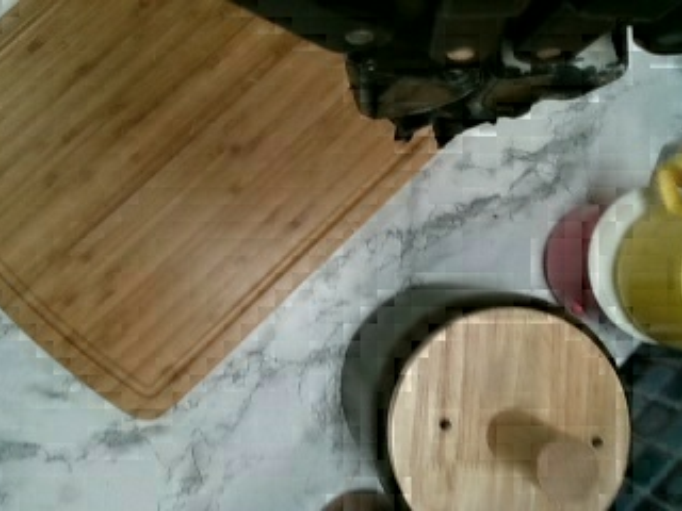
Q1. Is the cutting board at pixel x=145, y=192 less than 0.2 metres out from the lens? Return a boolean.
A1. False

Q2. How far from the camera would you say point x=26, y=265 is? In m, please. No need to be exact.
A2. 0.48 metres

